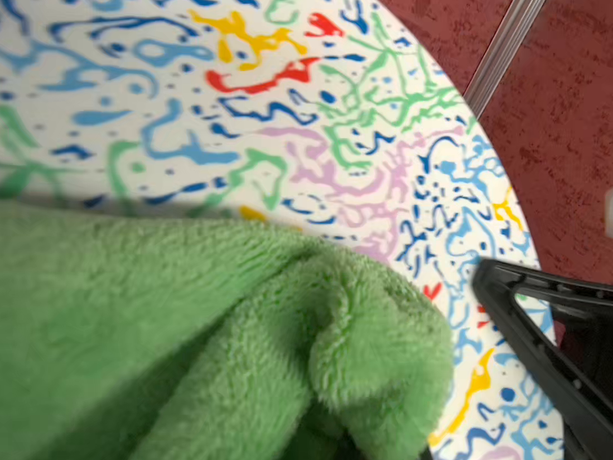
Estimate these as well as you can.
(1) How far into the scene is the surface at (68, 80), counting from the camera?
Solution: About 10.2 cm from the camera.
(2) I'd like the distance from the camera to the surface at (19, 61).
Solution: The depth is 10.7 cm.
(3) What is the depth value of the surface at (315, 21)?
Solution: The depth is 13.9 cm.
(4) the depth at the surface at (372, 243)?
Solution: 12.5 cm, roughly.
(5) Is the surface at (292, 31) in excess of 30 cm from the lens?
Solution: No.
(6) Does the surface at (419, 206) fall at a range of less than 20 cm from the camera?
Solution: Yes.
